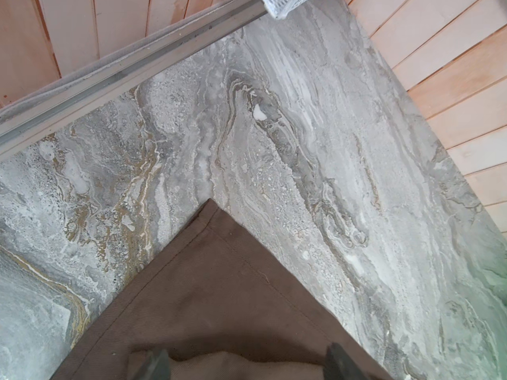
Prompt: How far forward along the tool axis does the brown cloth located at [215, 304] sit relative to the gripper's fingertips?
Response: 14.5 centimeters

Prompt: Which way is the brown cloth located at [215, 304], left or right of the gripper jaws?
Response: left

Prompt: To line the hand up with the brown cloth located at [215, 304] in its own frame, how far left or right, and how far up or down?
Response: left 2.9 centimeters, down 12.0 centimeters

